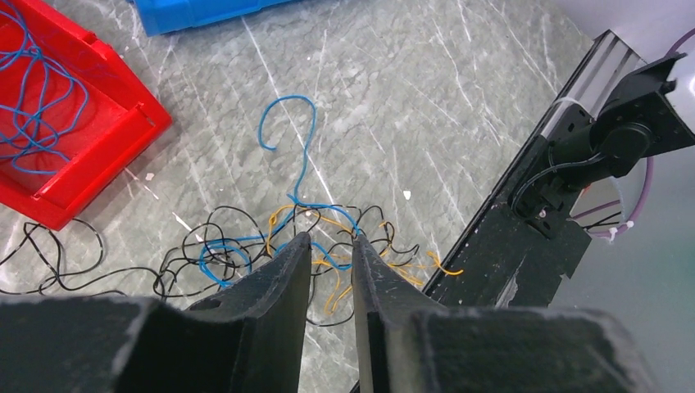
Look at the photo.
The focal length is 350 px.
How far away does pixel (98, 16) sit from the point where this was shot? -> 33.1 centimeters
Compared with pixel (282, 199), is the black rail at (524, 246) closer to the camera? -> no
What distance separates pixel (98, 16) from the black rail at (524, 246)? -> 49.2 centimeters
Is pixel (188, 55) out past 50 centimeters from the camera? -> no
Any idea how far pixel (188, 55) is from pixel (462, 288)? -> 36.0 centimeters
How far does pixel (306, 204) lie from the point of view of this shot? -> 33.8 centimeters
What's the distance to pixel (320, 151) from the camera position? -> 35.7 centimeters
